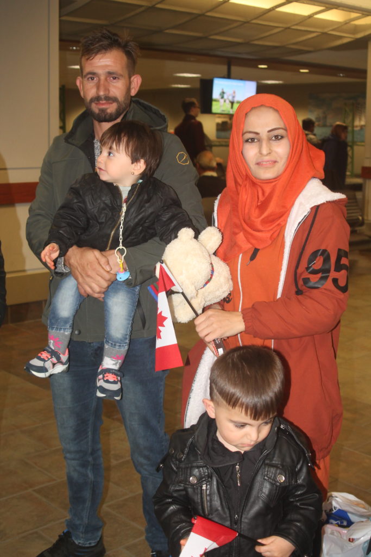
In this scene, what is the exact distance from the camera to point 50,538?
8.89ft

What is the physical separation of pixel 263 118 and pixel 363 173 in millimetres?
9008

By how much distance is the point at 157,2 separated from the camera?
719 centimetres

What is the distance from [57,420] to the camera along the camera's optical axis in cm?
226

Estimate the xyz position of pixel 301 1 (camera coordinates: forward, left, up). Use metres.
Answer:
(7.48, -1.41, 3.38)

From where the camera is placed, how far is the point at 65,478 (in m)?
3.19

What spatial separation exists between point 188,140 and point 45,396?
6506 mm

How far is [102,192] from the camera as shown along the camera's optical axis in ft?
6.77

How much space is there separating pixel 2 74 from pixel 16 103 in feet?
0.87

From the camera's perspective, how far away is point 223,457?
1.69m

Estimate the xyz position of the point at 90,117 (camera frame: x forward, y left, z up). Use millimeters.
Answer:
(2289, 353, 600)

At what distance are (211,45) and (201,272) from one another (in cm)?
925

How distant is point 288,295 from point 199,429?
47 centimetres

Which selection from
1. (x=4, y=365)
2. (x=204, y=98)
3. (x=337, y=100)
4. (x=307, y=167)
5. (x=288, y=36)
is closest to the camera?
(x=307, y=167)

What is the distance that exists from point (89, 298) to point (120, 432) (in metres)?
1.74

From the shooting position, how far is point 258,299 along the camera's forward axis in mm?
1891

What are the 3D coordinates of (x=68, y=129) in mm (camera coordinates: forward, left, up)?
(19109, 3659, 4650)

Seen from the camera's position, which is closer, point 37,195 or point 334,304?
point 334,304

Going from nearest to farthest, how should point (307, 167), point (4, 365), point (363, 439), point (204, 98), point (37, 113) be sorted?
point (307, 167), point (363, 439), point (4, 365), point (37, 113), point (204, 98)

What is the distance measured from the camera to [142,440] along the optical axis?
222cm

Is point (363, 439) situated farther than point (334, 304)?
Yes

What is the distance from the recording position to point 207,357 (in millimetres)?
1997

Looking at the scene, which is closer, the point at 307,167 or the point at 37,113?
the point at 307,167
